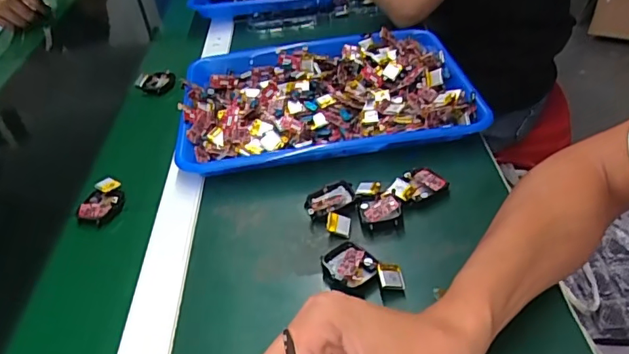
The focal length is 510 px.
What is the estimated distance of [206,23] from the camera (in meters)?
0.83

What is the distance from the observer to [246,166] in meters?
0.51

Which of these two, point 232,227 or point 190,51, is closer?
point 232,227

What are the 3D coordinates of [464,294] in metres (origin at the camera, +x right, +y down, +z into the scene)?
(0.088, 0.069, 0.299)

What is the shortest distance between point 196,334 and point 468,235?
0.24 metres

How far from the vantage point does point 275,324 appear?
1.284ft

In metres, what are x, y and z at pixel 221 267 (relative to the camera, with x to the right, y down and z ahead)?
(-0.080, 0.078, 0.441)

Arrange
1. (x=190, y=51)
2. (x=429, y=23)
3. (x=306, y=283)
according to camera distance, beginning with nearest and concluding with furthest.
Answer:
(x=306, y=283)
(x=429, y=23)
(x=190, y=51)

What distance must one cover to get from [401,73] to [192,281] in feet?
1.14

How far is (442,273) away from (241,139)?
0.25m

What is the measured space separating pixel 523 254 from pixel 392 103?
26.1cm

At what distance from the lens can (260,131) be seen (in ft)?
1.75

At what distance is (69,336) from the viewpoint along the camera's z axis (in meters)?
0.49

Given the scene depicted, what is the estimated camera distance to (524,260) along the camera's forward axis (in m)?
0.33

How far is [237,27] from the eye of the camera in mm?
844

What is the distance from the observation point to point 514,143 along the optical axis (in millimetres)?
991

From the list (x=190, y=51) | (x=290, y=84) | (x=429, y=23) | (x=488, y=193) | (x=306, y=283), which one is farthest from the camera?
(x=190, y=51)

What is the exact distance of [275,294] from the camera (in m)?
0.41

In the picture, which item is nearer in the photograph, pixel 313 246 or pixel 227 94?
pixel 313 246

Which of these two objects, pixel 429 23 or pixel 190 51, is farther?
pixel 190 51

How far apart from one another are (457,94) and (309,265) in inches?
10.67

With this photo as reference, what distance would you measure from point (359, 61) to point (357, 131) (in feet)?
0.46

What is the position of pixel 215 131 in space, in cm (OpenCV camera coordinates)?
(-10.4, -4.8, 53.9)
